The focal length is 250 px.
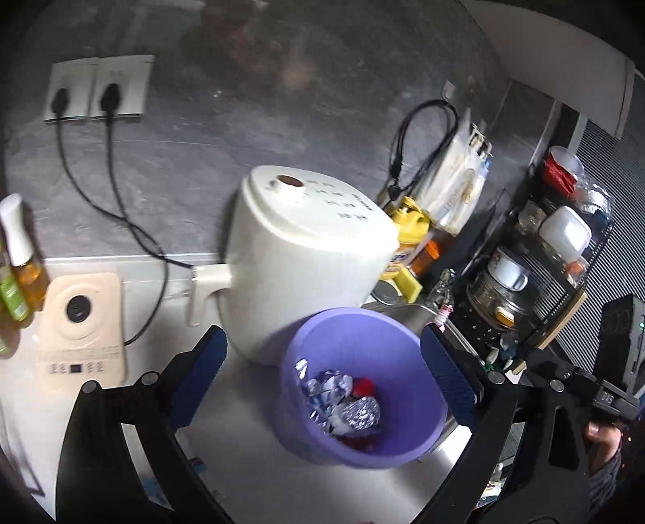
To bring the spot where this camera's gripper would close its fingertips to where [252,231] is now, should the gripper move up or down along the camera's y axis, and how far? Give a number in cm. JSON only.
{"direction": "up", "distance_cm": 6.5}

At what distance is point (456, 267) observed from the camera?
0.696 meters

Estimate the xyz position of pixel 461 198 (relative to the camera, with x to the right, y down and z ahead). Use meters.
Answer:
(0.392, -0.169, 0.605)

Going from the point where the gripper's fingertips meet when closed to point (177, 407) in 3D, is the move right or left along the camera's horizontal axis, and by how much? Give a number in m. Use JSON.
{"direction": "left", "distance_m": 0.047}

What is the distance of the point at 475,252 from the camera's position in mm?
662

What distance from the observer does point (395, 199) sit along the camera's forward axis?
0.535 m

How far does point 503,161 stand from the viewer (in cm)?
57.1

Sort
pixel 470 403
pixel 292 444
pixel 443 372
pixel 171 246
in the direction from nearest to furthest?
1. pixel 470 403
2. pixel 443 372
3. pixel 292 444
4. pixel 171 246

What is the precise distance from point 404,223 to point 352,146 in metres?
0.231

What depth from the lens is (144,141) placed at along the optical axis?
259 millimetres

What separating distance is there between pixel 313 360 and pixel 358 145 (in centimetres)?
39.2

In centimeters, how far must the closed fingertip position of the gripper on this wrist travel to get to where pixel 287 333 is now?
18.9

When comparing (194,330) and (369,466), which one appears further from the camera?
(194,330)

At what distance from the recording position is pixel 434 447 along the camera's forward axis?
1.035 ft

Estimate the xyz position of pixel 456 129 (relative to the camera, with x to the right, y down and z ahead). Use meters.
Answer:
(0.335, -0.322, 0.491)

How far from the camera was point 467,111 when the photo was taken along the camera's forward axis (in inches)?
18.61

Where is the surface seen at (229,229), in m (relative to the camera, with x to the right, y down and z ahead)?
(-0.174, -0.055, 0.441)

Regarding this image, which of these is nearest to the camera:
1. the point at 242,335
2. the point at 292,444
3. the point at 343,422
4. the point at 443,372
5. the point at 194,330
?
the point at 443,372

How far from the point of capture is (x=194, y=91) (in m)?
0.251

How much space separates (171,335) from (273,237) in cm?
26.7

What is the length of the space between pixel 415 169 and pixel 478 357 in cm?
54.8

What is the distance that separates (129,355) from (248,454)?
0.751 feet

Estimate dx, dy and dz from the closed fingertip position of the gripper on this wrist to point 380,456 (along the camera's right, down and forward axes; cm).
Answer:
(5.1, 13.7, 3.1)

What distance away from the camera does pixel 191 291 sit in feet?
1.019

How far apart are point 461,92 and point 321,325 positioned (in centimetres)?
62.9

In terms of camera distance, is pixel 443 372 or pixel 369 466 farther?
pixel 369 466

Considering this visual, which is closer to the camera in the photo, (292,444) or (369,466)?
(369,466)
